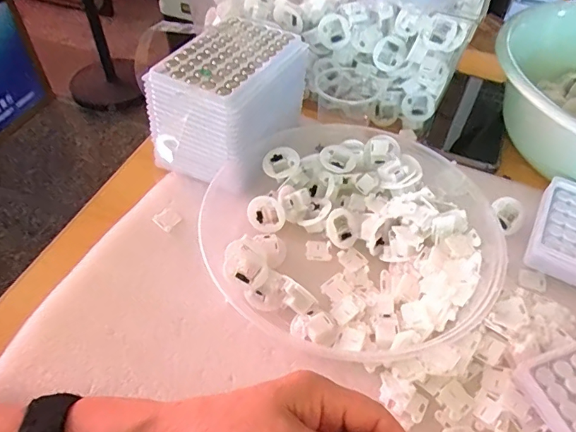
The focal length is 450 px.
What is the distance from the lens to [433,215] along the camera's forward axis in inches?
14.25

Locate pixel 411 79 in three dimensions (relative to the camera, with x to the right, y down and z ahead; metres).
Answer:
(0.123, -0.137, 0.450)

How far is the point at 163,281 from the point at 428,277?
20.2cm

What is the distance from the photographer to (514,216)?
0.397 meters

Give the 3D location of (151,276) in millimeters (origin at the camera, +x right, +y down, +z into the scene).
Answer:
(-105, 47, 347)

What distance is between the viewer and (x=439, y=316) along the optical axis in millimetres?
325

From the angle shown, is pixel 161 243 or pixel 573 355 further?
pixel 161 243

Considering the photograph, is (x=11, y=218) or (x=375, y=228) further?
(x=11, y=218)

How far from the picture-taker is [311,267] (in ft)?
1.201

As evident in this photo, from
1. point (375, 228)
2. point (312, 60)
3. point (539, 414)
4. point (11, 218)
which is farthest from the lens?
point (11, 218)

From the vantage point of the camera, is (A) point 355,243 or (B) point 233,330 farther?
(A) point 355,243

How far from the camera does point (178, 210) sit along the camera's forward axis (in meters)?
0.397

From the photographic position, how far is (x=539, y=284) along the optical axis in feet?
1.197

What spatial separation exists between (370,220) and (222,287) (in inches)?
5.07

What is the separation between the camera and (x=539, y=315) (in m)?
0.334

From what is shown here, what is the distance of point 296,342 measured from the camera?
0.319m

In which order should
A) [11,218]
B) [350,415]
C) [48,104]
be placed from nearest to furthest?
[350,415] → [11,218] → [48,104]

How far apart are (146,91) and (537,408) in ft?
1.253

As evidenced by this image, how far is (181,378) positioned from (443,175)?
29.0 centimetres

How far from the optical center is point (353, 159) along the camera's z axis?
409 mm

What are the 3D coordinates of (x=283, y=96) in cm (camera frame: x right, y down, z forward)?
(-0.4, -11.2, 42.1)

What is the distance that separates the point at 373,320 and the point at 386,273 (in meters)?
0.047

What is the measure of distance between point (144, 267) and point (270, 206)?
113mm
